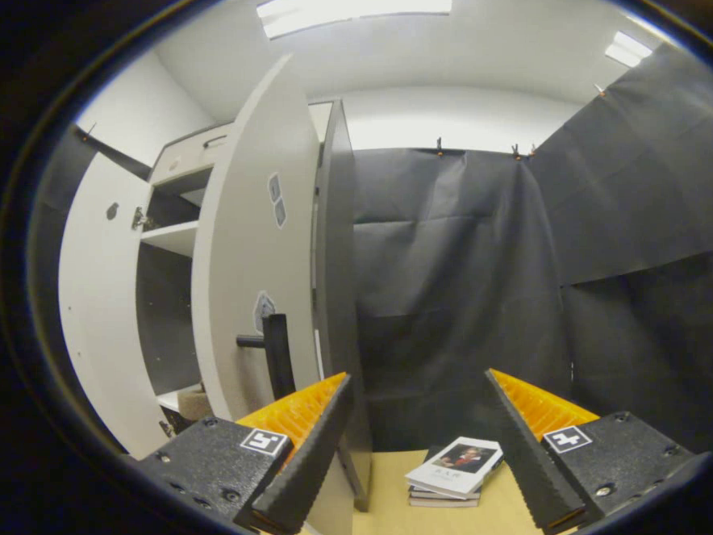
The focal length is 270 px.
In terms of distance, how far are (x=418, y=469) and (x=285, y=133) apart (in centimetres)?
81.8

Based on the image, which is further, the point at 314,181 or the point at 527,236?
the point at 527,236

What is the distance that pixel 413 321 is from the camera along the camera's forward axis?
876 mm

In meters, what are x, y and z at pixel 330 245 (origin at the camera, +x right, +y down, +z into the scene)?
(-0.044, -0.041, 0.428)

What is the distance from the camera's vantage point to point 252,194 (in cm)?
20.2

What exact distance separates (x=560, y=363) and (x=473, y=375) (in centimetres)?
36.3

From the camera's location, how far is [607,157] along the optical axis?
1.420 feet

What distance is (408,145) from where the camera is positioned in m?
1.010

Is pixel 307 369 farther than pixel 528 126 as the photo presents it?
No

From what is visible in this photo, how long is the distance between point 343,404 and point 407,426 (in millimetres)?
946

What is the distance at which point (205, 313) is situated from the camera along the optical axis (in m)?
0.137

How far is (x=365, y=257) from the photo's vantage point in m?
0.923

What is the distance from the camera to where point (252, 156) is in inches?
7.55

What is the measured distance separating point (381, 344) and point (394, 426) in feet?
1.319

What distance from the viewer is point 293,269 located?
1.032ft

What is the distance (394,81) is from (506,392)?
178.2 centimetres

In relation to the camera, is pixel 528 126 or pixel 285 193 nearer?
pixel 285 193

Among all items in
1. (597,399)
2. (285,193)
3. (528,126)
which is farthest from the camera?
(528,126)

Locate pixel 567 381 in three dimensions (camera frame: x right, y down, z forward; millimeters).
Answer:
(790, 514, 657)

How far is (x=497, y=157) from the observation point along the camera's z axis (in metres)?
0.926

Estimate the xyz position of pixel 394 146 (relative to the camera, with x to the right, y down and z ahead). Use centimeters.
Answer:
(13.9, -60.7, 101.9)

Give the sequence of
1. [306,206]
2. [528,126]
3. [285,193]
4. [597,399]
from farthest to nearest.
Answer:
[528,126] → [597,399] → [306,206] → [285,193]

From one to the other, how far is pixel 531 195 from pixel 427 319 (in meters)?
0.715
